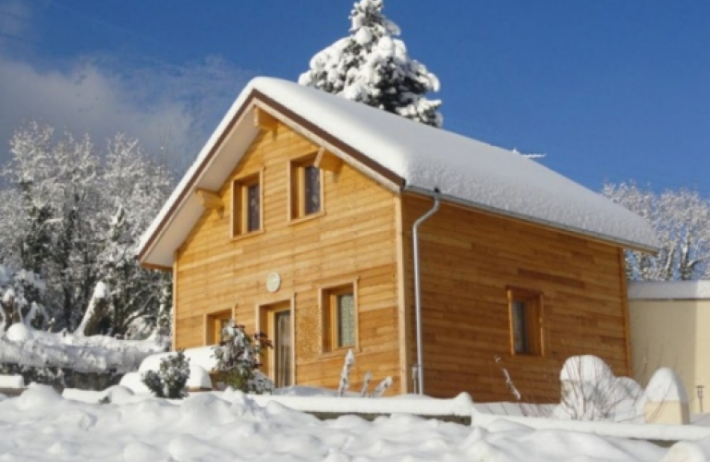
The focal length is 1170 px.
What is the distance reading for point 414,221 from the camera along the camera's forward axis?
1781cm

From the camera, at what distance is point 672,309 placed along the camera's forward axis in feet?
71.1

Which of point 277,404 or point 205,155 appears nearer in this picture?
point 277,404

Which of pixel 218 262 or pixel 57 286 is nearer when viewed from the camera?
pixel 218 262

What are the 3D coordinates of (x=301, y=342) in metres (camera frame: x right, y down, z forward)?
(-0.87, 1.83, 19.20)

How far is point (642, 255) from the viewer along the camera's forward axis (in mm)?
39844

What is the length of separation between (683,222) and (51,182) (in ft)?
74.0

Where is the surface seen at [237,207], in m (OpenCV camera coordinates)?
(-2.16, -0.43, 21.39)

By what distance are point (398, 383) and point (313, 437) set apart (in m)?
8.11

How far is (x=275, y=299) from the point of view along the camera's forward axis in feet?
65.1

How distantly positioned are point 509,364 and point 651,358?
416cm

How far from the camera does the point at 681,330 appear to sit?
70.7ft

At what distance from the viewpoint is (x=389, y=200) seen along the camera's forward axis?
18.0 m

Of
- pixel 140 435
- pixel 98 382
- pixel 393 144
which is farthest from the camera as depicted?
pixel 98 382

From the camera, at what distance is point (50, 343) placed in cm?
2525

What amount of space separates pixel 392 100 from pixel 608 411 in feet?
78.7

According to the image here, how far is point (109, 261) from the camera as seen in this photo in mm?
37562

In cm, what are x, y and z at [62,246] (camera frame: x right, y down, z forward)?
(-1012, 53, 4041)

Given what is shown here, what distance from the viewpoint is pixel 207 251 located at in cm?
2166

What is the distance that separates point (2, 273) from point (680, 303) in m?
20.3

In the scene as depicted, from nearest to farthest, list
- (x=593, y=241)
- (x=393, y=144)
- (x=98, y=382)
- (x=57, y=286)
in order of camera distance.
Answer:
(x=393, y=144) → (x=593, y=241) → (x=98, y=382) → (x=57, y=286)

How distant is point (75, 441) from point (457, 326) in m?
9.60

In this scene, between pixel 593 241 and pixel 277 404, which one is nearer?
pixel 277 404
